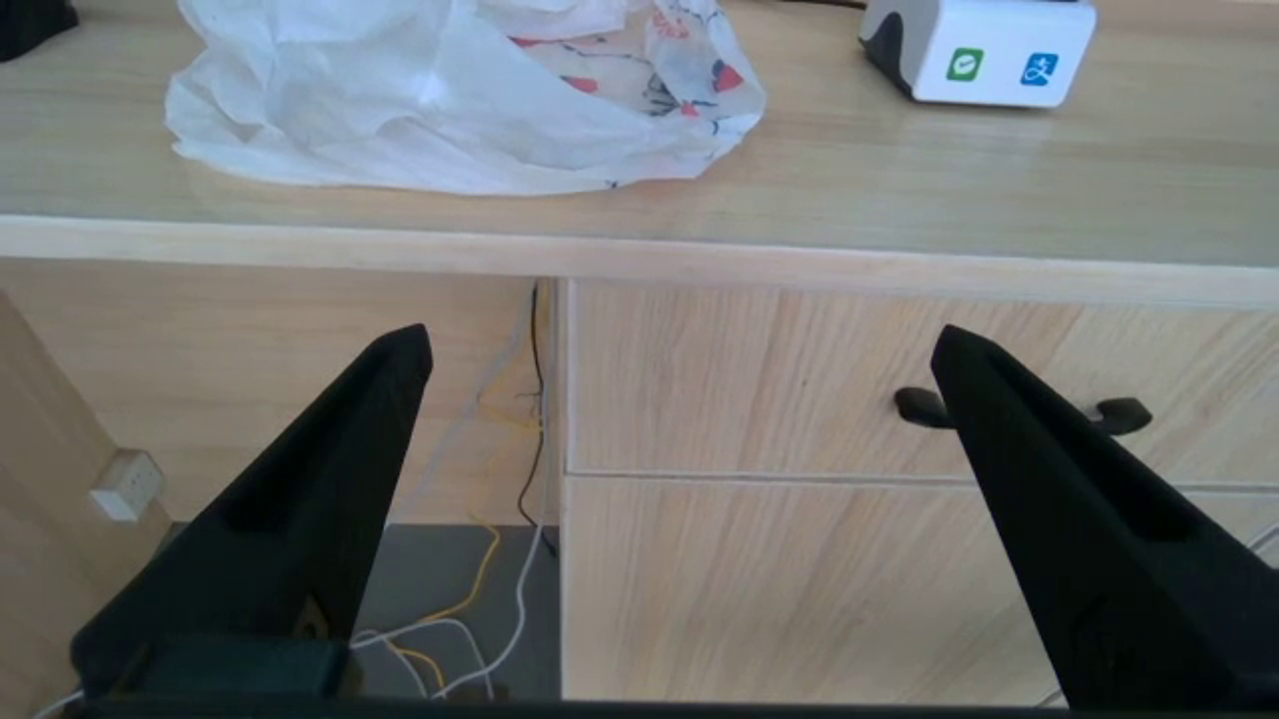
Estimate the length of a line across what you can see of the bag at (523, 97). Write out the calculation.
Actual size ≈ 27.6 cm
Edge pixels: (168, 97), (764, 97)
Size in pixels = 764 - 168 = 596 px
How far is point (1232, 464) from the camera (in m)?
0.360
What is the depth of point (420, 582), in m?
1.167
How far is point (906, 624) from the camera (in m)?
0.483
